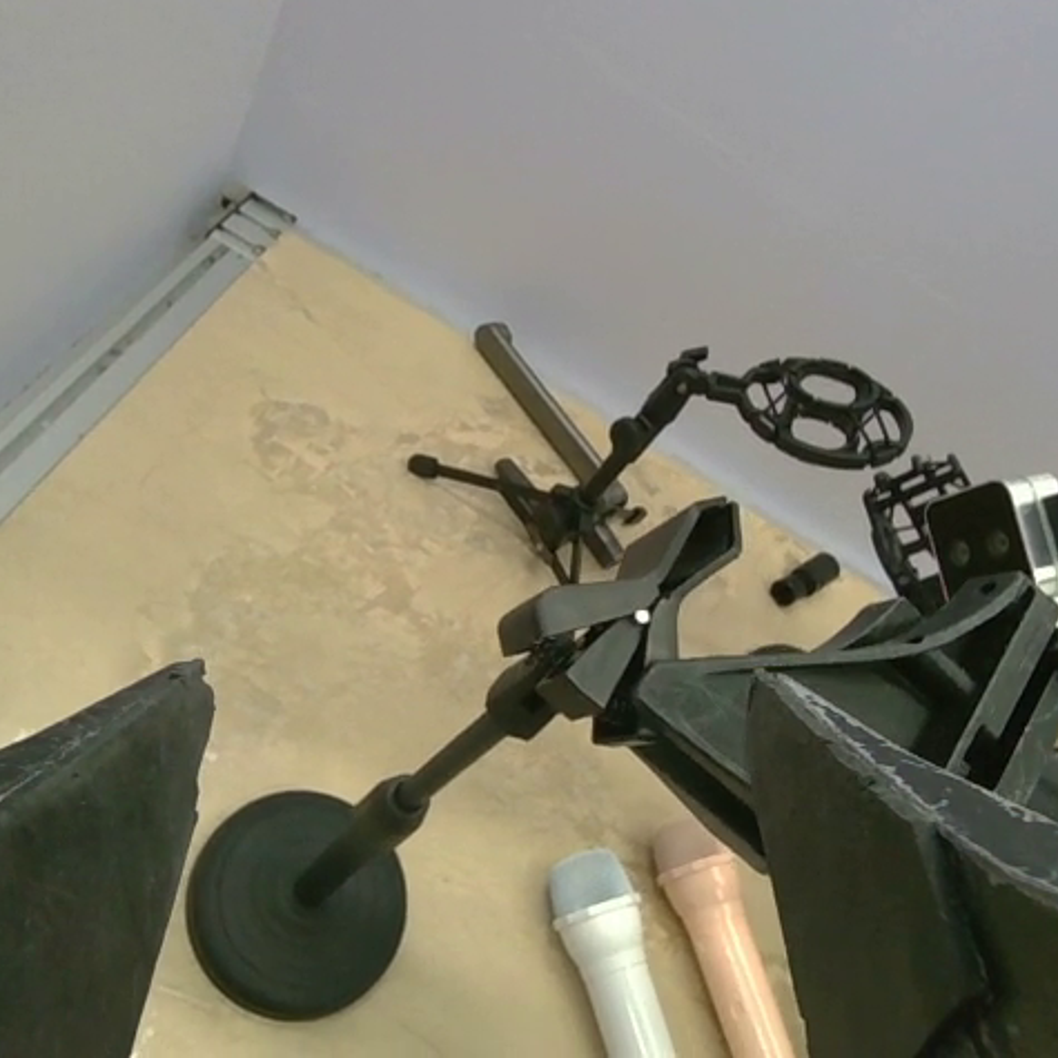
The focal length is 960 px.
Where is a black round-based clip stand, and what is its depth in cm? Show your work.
Location: (297, 956)
Edge pixels: (217, 829), (373, 985)
Size in pixels = √((373 − 217)² + (985 − 829)²) = 221 px
True size ≈ 10.7 cm
Depth = focal length × true size / size in pixels = 960 × 10.7 / 221 = 46.5 cm
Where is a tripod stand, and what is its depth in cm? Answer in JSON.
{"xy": [566, 513], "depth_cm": 64.8}
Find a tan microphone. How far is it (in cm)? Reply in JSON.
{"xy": [696, 867], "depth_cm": 56.1}
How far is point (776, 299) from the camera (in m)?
0.751
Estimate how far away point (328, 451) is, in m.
0.663
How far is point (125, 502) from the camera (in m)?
0.565
